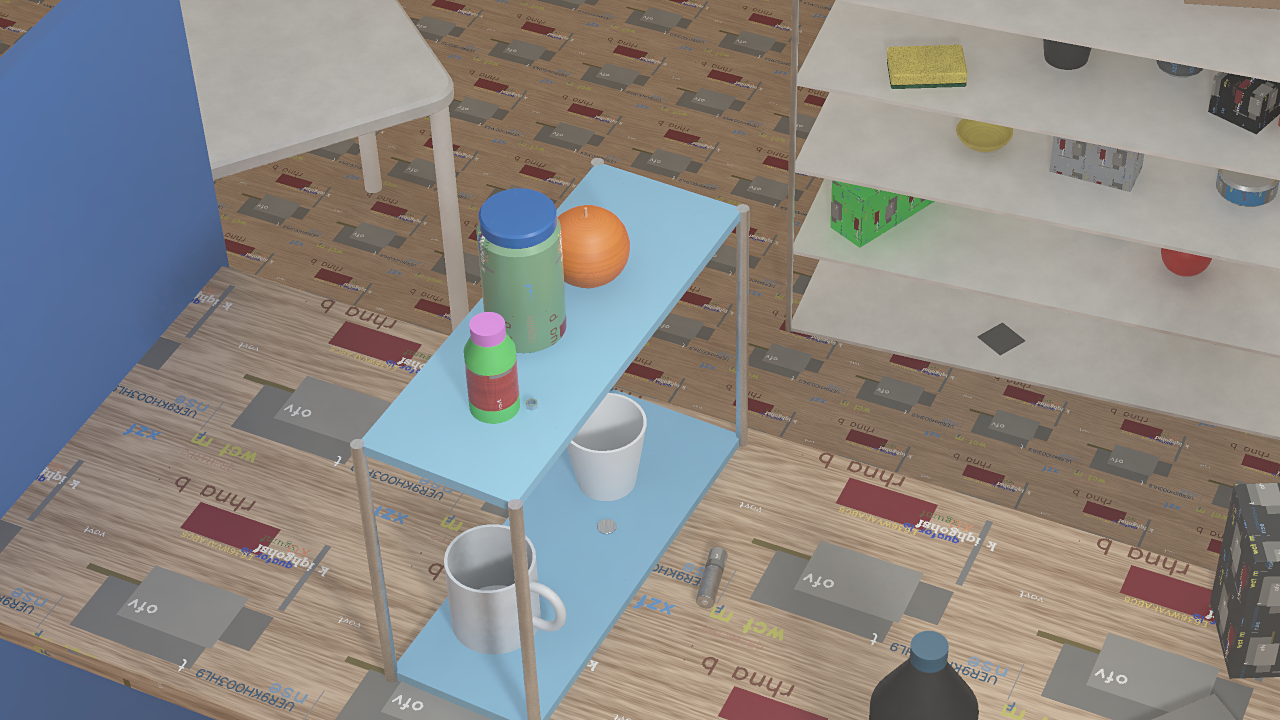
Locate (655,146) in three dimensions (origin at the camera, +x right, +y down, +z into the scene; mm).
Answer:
(26, -353, 4083)

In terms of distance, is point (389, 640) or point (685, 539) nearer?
point (389, 640)

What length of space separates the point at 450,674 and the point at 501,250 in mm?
447

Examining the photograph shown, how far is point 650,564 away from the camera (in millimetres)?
2418

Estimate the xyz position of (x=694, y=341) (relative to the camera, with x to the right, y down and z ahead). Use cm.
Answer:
(8.3, -2.8, 374.0)

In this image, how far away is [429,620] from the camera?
2374 millimetres

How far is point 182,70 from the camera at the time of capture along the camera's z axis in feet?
8.466

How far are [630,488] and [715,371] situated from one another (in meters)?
1.218

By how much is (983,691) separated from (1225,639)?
9.23 inches

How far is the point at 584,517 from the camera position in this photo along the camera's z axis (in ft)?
8.090

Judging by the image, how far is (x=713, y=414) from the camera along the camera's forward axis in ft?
11.894

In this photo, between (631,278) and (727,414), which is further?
(727,414)

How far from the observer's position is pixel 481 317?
208.9 cm

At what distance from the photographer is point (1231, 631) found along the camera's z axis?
2.296m

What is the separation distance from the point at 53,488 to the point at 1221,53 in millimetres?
1596

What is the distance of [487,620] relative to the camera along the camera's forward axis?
2.307 m

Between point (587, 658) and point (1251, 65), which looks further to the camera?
point (1251, 65)
